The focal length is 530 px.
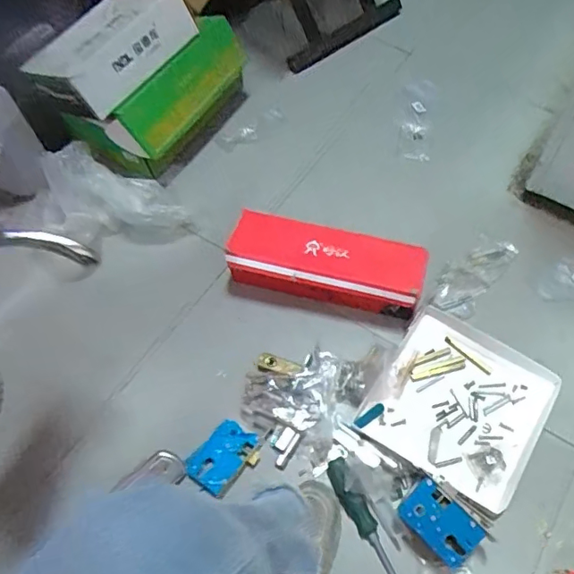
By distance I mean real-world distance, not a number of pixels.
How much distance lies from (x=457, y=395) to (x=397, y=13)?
84.6 centimetres

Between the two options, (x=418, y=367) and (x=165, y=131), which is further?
(x=165, y=131)

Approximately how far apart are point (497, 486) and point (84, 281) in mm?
691

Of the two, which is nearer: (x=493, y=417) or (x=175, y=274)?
(x=493, y=417)

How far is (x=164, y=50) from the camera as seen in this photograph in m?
0.877

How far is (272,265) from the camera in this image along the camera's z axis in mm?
766

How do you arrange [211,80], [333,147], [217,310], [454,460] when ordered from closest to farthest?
[454,460] < [217,310] < [211,80] < [333,147]

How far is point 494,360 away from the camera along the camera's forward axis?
75.4cm

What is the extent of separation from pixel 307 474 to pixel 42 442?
358 millimetres

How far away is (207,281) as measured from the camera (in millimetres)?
858

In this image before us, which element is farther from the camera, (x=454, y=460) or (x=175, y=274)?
(x=175, y=274)

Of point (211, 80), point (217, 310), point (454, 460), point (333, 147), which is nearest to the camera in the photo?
point (454, 460)

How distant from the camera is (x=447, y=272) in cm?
82.3

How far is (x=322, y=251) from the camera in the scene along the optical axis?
783 millimetres

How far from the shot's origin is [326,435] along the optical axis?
0.703m

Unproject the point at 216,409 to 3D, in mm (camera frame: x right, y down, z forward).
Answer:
(-95, 171, 738)

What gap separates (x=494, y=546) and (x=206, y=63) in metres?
0.855

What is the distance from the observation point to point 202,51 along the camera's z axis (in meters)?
0.918

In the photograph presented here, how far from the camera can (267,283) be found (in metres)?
0.802

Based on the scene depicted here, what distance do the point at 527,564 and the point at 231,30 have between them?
36.37 inches

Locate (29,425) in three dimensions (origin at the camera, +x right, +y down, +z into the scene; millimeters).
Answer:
(-350, 192, 758)

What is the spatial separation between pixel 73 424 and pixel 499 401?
59.7 cm

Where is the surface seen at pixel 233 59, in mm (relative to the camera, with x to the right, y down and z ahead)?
(-86, -384, 938)
